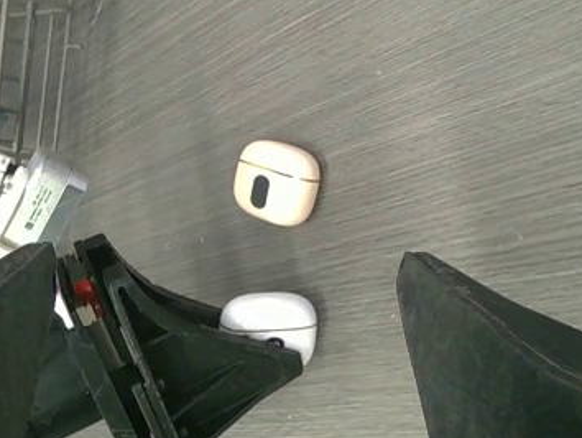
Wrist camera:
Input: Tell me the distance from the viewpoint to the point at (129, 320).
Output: Roughly 11 inches.
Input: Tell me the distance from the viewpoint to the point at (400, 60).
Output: Roughly 13 inches.
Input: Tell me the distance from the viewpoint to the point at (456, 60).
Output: Roughly 12 inches.
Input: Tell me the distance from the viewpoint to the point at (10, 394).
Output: Roughly 5 inches.
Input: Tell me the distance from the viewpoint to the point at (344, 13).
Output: Roughly 14 inches.
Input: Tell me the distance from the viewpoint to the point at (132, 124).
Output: Roughly 18 inches.
